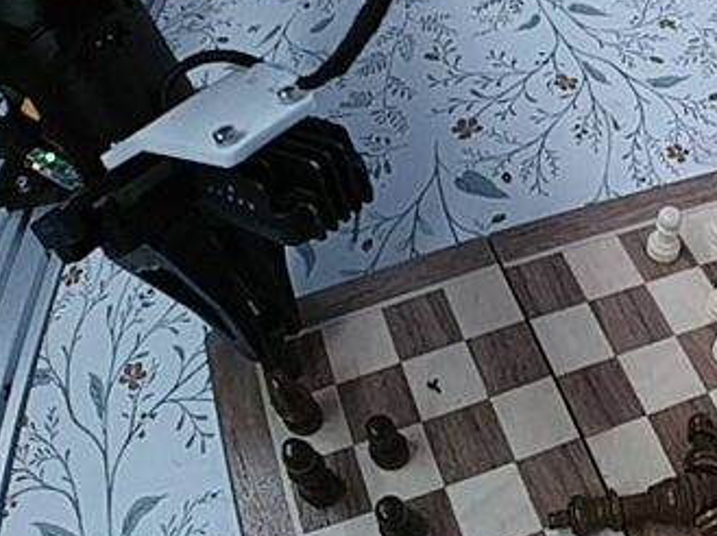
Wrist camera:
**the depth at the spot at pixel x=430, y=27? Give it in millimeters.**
Approximately 516 mm.

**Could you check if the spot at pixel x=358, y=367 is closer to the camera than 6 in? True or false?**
False.

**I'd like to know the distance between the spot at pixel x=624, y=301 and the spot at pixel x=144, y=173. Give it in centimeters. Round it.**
Approximately 21 cm.

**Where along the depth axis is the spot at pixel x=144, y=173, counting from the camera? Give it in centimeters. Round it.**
Approximately 25 cm.

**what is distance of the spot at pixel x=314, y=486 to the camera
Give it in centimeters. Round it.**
Approximately 28 cm.

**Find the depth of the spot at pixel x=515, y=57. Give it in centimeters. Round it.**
Approximately 48 cm.

